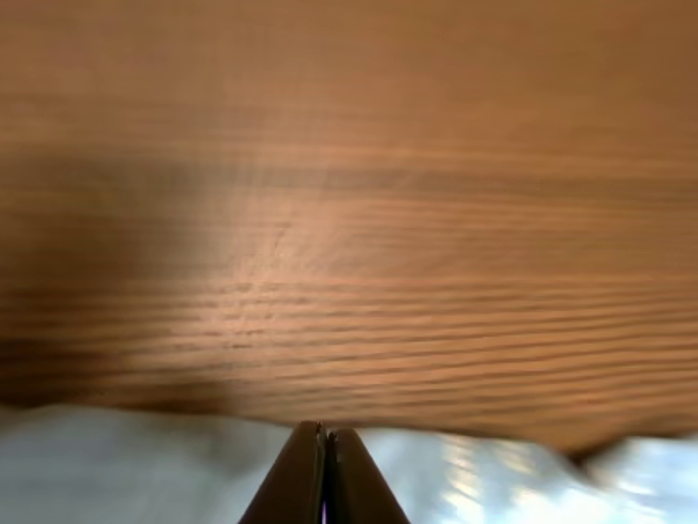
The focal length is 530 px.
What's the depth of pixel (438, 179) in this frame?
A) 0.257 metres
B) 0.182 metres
B)
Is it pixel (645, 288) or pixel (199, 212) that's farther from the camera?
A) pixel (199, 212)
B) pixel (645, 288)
B)
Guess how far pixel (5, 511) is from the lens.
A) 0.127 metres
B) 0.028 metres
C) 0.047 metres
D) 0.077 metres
A)
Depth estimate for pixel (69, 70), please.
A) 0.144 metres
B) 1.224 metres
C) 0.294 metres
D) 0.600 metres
A)
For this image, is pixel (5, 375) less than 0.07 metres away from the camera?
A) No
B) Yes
A)
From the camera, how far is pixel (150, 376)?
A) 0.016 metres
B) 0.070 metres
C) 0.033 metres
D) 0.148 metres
D)
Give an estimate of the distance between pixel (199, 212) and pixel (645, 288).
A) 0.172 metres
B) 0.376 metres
A)
